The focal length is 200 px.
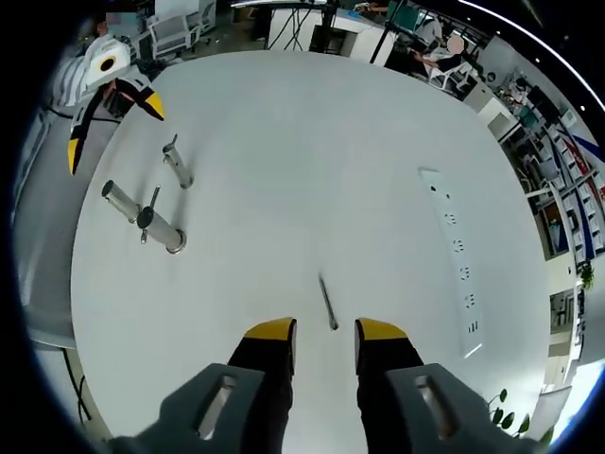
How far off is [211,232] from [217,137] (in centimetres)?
13.9

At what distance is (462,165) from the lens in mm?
323

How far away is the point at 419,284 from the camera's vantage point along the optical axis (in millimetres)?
207

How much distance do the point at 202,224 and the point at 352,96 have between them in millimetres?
349

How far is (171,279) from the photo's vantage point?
0.522 feet

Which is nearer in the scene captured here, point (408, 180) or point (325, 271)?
point (325, 271)

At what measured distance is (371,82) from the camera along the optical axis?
372mm

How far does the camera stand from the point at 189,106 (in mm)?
247

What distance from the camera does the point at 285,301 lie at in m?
0.176

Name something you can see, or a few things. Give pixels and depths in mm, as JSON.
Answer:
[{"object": "power strip", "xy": [454, 249], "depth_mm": 236}, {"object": "loose cotter pin", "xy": [328, 303], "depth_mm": 182}]

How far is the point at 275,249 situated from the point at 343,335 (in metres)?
0.107

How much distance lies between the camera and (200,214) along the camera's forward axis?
189 millimetres

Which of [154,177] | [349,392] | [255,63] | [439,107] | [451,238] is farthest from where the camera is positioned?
[439,107]

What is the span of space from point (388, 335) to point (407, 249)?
0.159m

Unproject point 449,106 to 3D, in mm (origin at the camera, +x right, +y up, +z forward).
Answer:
(450, 420, 459)

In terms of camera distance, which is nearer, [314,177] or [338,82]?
[314,177]

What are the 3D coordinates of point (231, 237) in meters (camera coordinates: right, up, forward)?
(-0.083, -0.006, 0.187)
